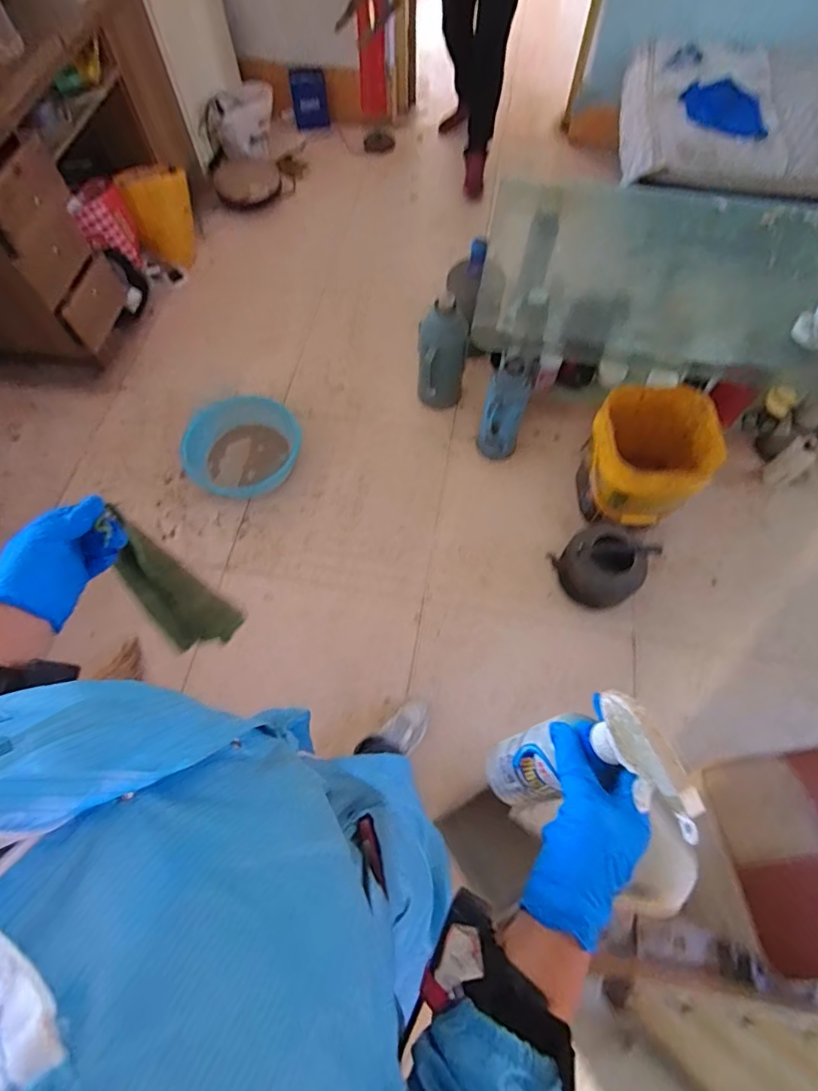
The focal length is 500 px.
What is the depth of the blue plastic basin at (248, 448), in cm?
167.9
